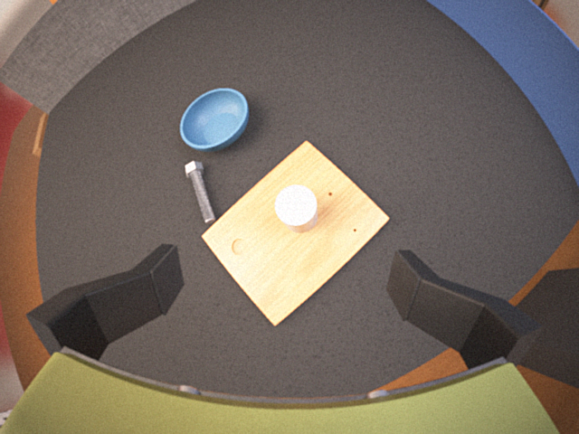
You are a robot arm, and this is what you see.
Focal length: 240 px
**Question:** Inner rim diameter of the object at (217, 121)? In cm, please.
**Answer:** 10.5 centimeters.

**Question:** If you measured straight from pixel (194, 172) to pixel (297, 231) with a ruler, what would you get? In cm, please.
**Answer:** 17.8 centimeters.

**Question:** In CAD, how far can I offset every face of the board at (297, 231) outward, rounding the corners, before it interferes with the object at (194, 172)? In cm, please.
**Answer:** 0.4 centimeters.

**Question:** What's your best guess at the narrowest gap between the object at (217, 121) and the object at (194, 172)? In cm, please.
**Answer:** 1.7 centimeters.

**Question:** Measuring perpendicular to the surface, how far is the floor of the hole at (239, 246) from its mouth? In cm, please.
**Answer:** 0.5 centimeters.

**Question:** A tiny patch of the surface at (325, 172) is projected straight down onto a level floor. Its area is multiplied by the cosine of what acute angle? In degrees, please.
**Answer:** 0°.

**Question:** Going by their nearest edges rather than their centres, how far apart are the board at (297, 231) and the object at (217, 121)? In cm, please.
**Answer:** 7.3 centimeters.

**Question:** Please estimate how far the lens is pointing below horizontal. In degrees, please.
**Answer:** 75°.

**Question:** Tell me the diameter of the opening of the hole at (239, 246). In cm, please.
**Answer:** 2.2 centimeters.

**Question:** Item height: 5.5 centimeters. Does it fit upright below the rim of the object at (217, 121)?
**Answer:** No.

